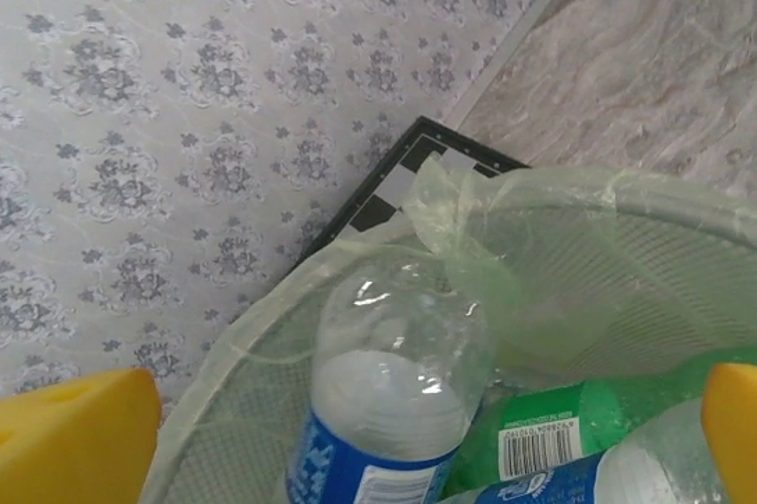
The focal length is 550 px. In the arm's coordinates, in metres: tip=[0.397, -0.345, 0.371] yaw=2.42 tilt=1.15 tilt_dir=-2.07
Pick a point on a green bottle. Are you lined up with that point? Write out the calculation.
Green bottle: at (621, 415)
Going straight down, the gripper lands at: (567, 487)
Offset right in the image: about 0.017 m
Offset up in the image: about 0.022 m
Image right, in the arm's axes = (cos(yaw), sin(yaw)) = (cos(2.42), sin(2.42)) = (-0.751, 0.661)
Image up, in the arm's axes = (-sin(yaw), cos(yaw)) = (-0.661, -0.751)
Move = offset right * image right + offset up * image up = 0.017 * (-0.751, 0.661) + 0.022 * (-0.661, -0.751) = (-0.027, -0.005) m
Target = tip + move = (0.397, -0.345) + (-0.027, -0.005) = (0.370, -0.350) m
Length of the move = sqrt((-0.027)^2 + (-0.005)^2) = 0.027 m
Lined up (within 0.02 m)? 0.027 >= 0.02, so no
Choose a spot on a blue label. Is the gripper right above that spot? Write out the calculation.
Blue label: at (332, 471)
Going straight down, the gripper lands at: (567, 487)
Offset right in the image: about -0.073 m
Offset up in the image: about 0.008 m
Image right, in the arm's axes = (cos(yaw), sin(yaw)) = (cos(2.42), sin(2.42)) = (-0.751, 0.661)
Image up, in the arm's axes = (-sin(yaw), cos(yaw)) = (-0.661, -0.751)
Move = offset right * image right + offset up * image up = -0.073 * (-0.751, 0.661) + 0.008 * (-0.661, -0.751) = (0.050, -0.054) m
Target = tip + move = (0.397, -0.345) + (0.050, -0.054) = (0.447, -0.399) m
Length of the move = sqrt(0.050^2 + (-0.054)^2) = 0.074 m
Lined up (within 0.02 m)? 0.074 >= 0.02, so no
